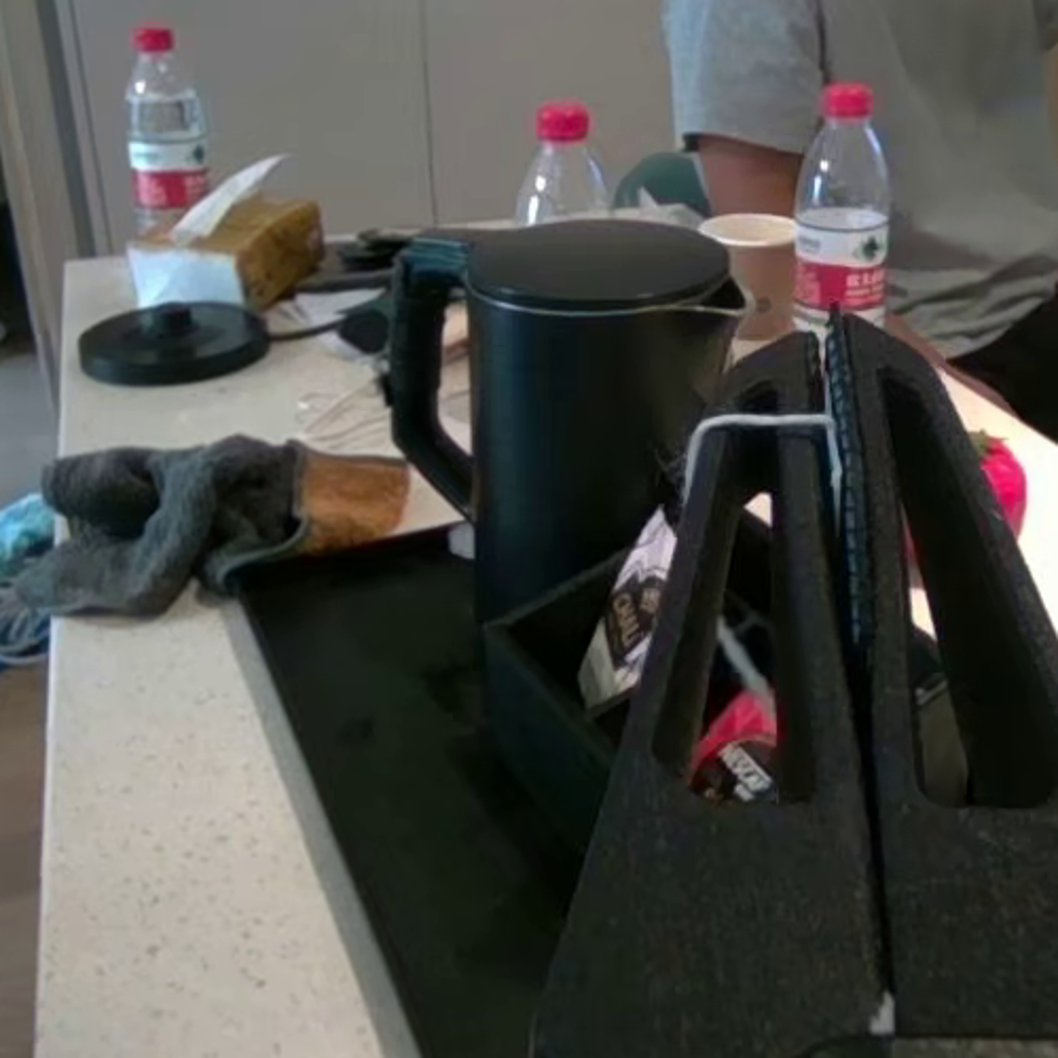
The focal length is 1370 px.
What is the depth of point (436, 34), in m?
2.220
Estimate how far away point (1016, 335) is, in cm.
149.3
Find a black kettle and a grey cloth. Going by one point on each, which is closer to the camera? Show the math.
Black kettle: at (599, 299), depth ≈ 57.6 cm
Grey cloth: at (176, 517), depth ≈ 71.9 cm
Compare the depths: 57.6 < 71.9
Answer: black kettle
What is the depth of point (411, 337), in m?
0.692
